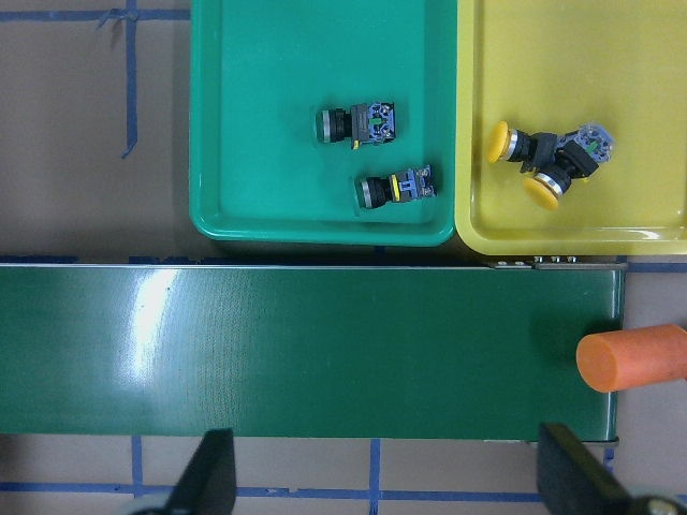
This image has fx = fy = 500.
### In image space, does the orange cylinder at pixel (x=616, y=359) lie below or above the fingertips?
above

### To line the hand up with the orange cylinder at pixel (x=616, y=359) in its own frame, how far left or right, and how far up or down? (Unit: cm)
right by 20.6 centimeters, then down by 5.1 centimeters

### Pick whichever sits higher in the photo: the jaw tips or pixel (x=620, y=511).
the jaw tips

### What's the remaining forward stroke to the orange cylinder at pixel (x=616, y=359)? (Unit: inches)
approx. 9.4 inches

